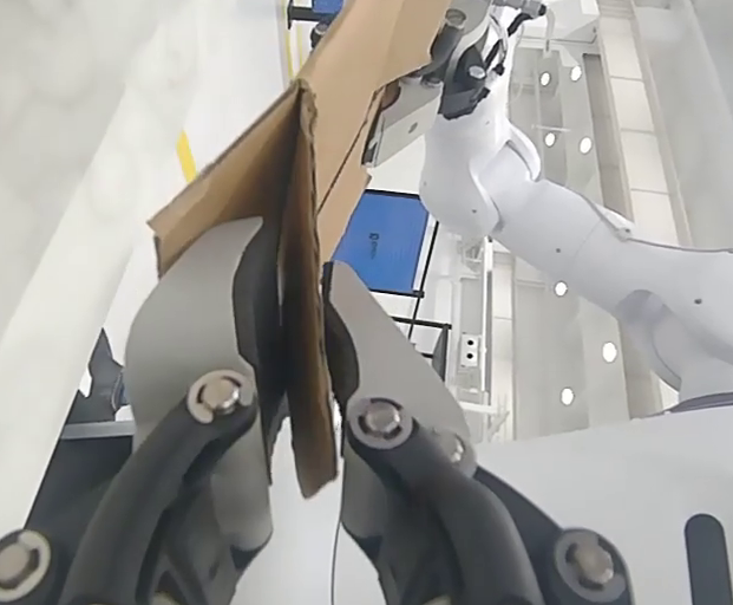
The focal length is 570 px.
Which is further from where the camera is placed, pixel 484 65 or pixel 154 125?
pixel 154 125

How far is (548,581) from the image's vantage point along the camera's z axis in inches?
2.89

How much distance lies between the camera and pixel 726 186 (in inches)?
191.77

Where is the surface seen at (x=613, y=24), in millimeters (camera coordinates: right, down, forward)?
(2486, -2794, 5721)

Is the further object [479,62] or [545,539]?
[479,62]

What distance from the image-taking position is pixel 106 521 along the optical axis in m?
0.070

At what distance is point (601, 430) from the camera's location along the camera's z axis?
483mm

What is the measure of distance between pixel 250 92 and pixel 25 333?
265.6cm

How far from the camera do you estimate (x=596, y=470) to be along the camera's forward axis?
0.448 metres

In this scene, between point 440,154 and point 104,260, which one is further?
point 440,154

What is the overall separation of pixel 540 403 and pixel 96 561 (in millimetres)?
5807

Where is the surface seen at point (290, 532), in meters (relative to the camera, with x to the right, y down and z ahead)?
(-0.064, 0.193, 0.478)

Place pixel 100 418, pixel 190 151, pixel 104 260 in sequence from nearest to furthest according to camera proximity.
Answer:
pixel 104 260 < pixel 100 418 < pixel 190 151

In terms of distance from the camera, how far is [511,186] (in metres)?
0.549

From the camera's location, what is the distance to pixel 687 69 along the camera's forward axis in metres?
5.277

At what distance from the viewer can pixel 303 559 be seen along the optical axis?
46.8cm

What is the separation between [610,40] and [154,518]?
6703 mm

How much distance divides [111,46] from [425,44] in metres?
0.204

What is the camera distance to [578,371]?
215.45 inches

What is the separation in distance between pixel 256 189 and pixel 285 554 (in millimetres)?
424

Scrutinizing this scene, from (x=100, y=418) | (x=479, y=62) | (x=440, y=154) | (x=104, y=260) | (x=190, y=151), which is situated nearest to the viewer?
(x=479, y=62)

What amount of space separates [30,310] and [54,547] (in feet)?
0.759

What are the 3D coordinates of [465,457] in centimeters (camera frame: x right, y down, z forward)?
(1.5, 2.3, 8.7)
